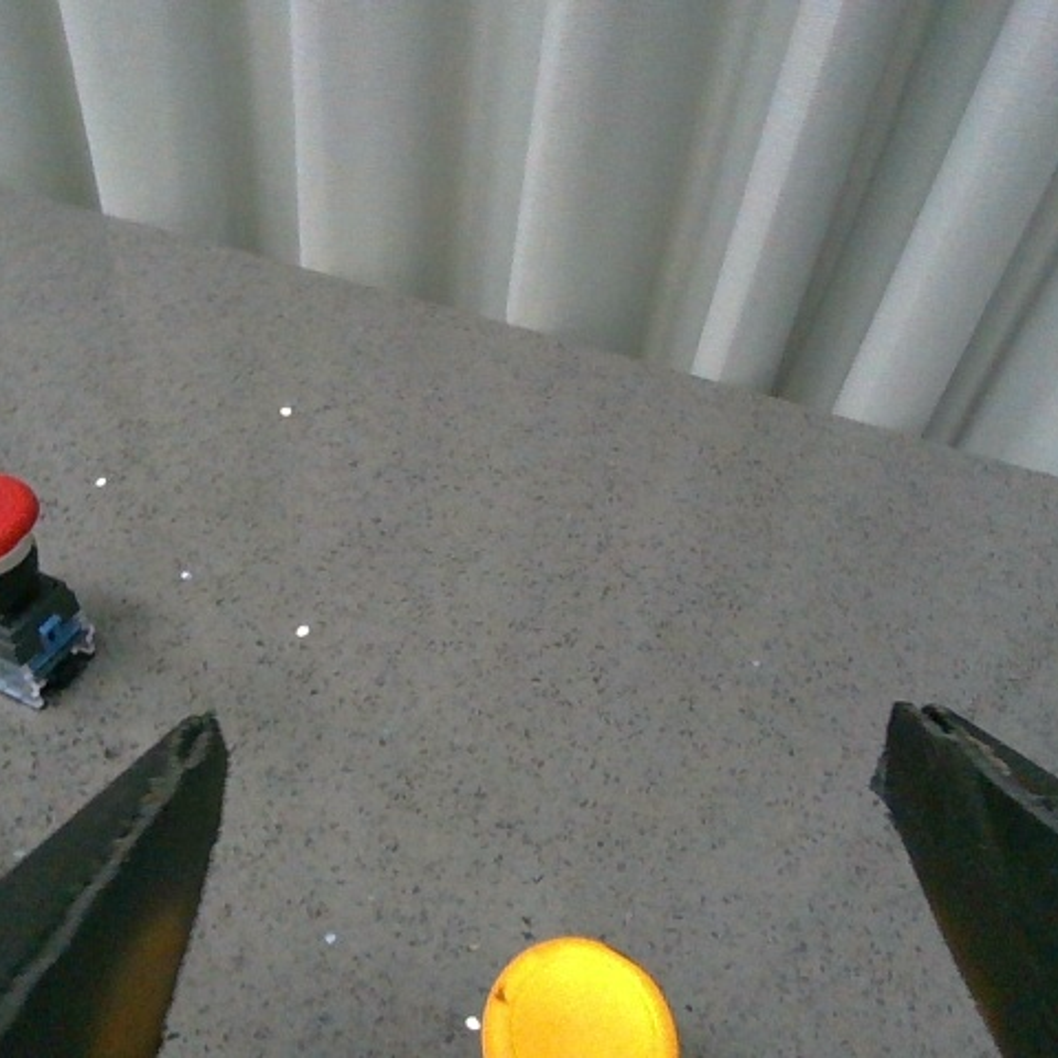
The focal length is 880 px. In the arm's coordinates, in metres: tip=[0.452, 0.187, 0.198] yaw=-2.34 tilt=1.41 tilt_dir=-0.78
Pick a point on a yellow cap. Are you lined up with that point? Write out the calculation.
Yellow cap: at (580, 1003)
Spot straight below the gripper: below the image
Error right in the image ~ 0.024 m
Error up in the image ~ 0.013 m
Image right, in the arm's axes = (cos(yaw), sin(yaw)) = (cos(-2.34), sin(-2.34)) = (-0.696, -0.718)
Image up, in the arm's axes = (-sin(yaw), cos(yaw)) = (0.718, -0.696)
Move = error right * image right + error up * image up = 0.024 * (-0.696, -0.718) + 0.013 * (0.718, -0.696) = (-0.007, -0.026) m
Target = tip + move = (0.452, 0.187) + (-0.007, -0.026) = (0.445, 0.161) m
Distance to move = sqrt((-0.007)**2 + (-0.026)**2) = 0.027 m
Lined up (within 0.02 m)? 0.027 >= 0.02, so no
